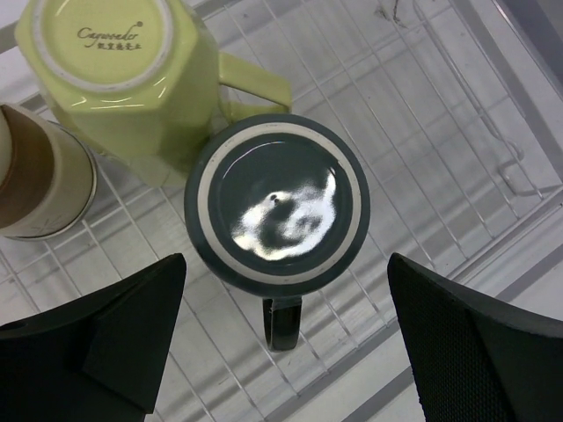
estimated depth of the upturned dark glazed mug located at (277, 198) = 15.0 cm
the upturned dark glazed mug located at (277, 198) sideways correction = 0.3 cm to the left
